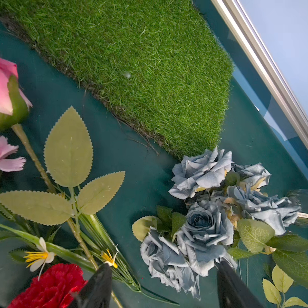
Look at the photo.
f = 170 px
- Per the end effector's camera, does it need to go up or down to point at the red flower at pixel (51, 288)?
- Down
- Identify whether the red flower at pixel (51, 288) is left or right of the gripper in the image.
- Left
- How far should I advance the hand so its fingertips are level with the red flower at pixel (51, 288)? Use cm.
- 2.2 cm
